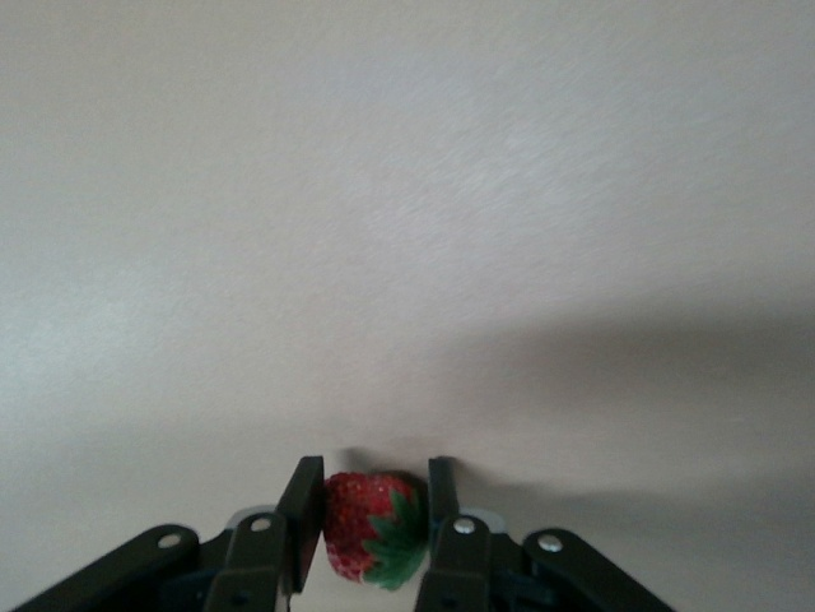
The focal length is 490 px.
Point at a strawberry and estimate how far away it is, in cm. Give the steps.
Pixel: (371, 527)
Edge pixels: (376, 472), (376, 585)
Span in the image = 585 - 472 = 113 px
Real span ≈ 3.2 cm
Distance from the camera = focal length · real span / span in the image = 490 · 3.2 / 113 = 13.9 cm
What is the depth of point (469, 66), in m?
0.14
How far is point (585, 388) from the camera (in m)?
0.14
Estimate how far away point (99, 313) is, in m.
0.20
